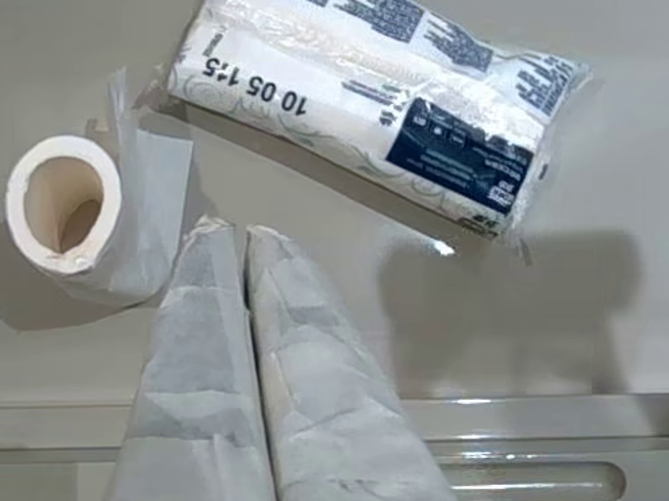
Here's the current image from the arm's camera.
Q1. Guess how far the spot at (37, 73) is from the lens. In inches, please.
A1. Around 19.5 in.

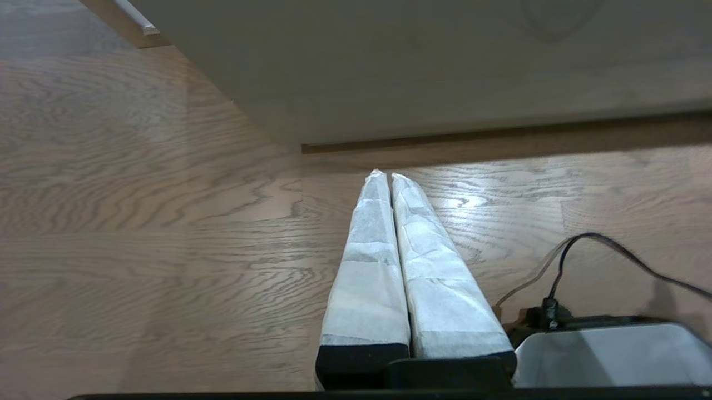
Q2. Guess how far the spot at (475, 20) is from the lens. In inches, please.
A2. Around 16.7 in.

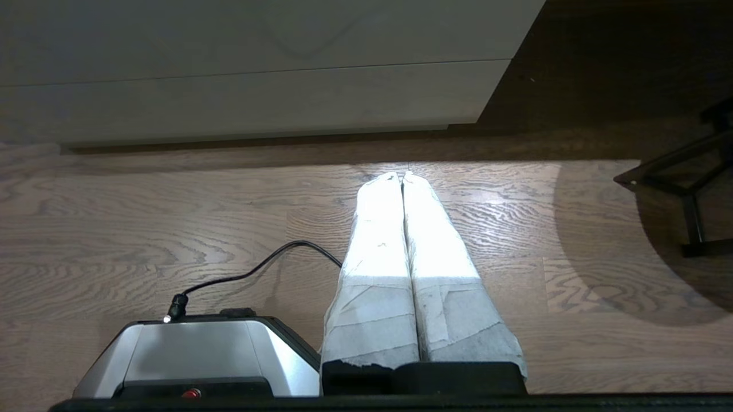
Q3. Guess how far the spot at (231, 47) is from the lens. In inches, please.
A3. Around 21.3 in.

